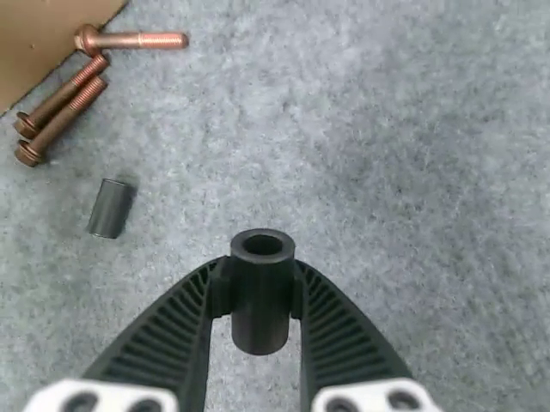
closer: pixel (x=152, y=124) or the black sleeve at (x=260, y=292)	the black sleeve at (x=260, y=292)
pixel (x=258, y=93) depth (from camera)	0.233 m
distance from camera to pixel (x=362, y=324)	0.098 m
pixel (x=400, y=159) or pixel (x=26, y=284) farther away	pixel (x=26, y=284)
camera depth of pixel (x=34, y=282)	0.260 m
